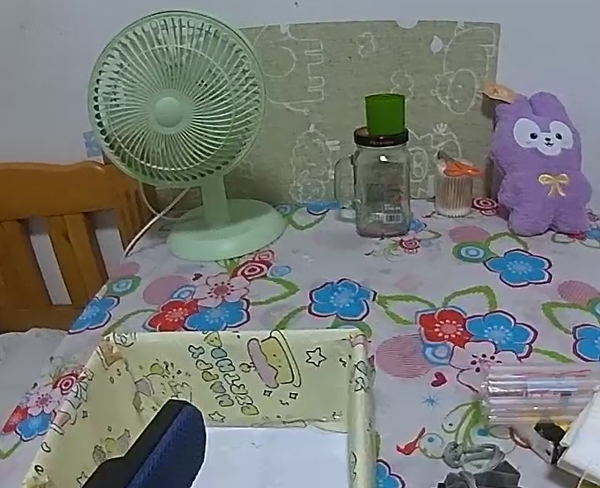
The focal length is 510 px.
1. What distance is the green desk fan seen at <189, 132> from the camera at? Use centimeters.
56.2
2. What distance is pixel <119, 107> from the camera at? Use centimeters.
55.7
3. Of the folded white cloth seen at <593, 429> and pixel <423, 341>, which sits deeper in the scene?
pixel <423, 341>
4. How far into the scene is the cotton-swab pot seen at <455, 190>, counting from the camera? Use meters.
0.707
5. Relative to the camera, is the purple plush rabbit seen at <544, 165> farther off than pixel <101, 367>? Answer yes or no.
Yes.
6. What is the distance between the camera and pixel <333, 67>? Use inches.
28.9
